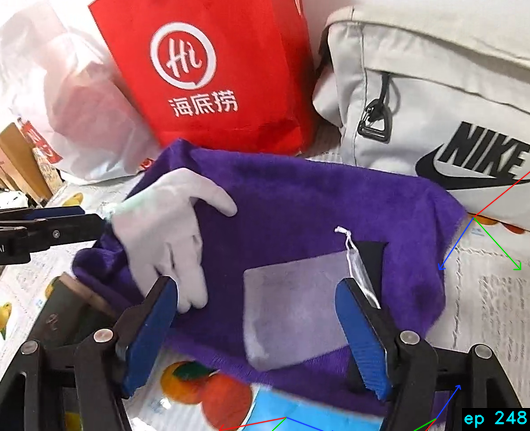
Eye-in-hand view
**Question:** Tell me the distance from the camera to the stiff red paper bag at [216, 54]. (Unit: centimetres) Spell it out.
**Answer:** twenty-five centimetres

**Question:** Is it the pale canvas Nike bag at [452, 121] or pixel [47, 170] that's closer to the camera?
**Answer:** the pale canvas Nike bag at [452, 121]

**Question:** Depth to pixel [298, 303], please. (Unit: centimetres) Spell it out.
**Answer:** twenty-one centimetres

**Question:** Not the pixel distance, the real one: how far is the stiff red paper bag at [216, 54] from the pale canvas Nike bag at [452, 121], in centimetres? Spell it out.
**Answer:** twenty-four centimetres

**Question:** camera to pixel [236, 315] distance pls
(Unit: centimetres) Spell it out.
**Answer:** twenty-two centimetres

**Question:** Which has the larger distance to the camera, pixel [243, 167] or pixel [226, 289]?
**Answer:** pixel [243, 167]

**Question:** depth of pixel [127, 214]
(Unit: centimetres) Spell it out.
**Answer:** twenty-four centimetres

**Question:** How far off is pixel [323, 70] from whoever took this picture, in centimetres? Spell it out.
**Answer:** twenty-eight centimetres

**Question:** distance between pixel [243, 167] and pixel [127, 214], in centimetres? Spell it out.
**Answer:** fourteen centimetres

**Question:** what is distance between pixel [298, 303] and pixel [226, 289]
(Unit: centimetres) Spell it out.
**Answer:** seven centimetres

